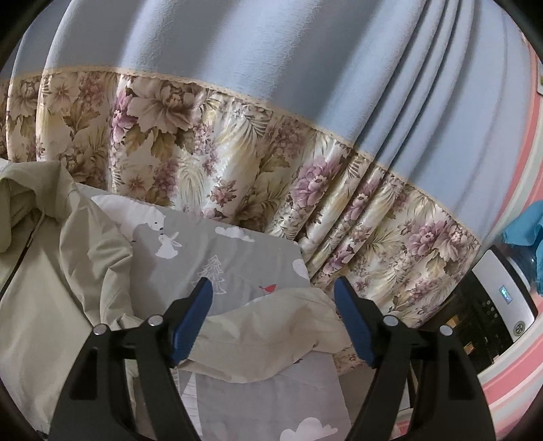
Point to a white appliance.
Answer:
(502, 299)

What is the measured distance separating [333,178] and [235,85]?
0.886 ft

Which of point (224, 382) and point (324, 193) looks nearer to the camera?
point (224, 382)

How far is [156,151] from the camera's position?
39.4 cm

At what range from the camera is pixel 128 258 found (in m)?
0.222

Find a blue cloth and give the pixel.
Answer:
[526,231]

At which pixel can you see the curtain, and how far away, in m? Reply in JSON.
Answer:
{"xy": [238, 119], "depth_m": 0.322}

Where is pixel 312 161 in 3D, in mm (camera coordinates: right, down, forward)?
(78, -119, 387)

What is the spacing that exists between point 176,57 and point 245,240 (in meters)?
0.389

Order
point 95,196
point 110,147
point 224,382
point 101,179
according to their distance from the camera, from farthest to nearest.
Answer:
point 101,179 → point 110,147 → point 95,196 → point 224,382

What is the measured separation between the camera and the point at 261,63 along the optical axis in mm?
267

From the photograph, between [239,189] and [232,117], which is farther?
[239,189]

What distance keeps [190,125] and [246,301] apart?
36.4 cm

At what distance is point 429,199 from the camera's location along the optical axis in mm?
451

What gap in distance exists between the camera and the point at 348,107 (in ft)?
1.074

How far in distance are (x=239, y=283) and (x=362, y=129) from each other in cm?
35.3

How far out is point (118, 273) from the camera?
193 millimetres

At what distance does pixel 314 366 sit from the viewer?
24.1 centimetres

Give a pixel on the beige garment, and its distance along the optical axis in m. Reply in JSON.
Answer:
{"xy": [272, 336], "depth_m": 0.235}

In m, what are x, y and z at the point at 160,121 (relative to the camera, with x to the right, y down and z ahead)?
(-0.232, -0.209, 0.349)

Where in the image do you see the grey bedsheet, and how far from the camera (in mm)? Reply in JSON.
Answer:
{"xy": [238, 258], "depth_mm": 355}

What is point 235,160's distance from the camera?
0.361 meters
